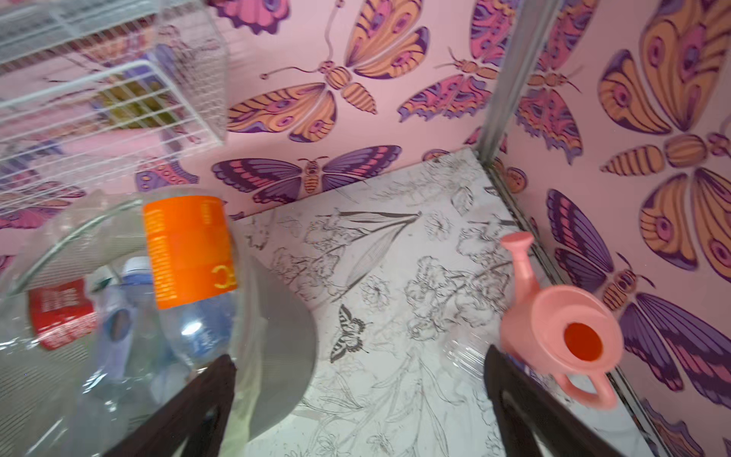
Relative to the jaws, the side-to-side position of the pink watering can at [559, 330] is 238 mm to the right.
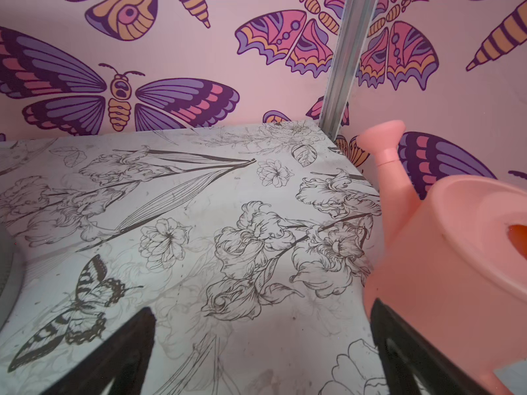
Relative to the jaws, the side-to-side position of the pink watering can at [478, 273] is 108 mm to the right.
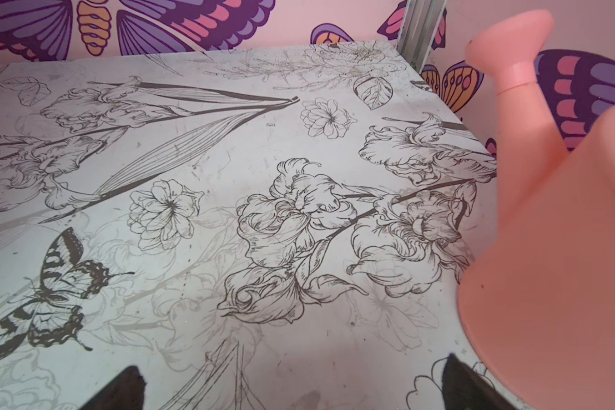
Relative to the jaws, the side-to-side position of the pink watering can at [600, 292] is 111 mm to the right.
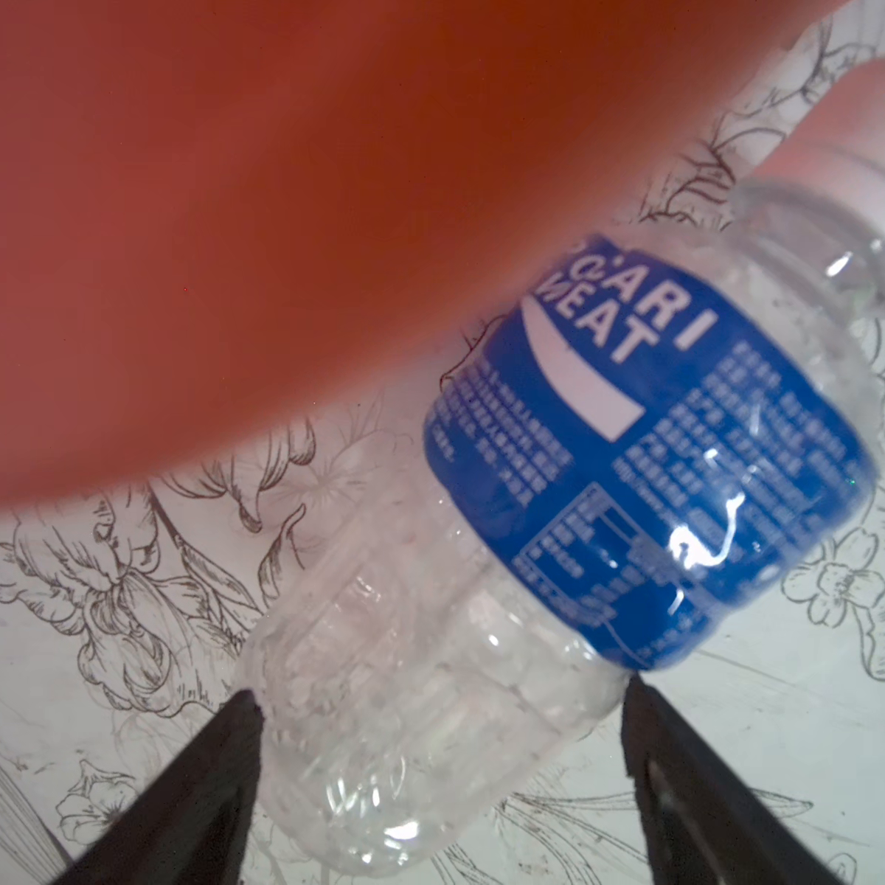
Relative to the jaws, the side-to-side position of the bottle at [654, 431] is 29 mm to the right.
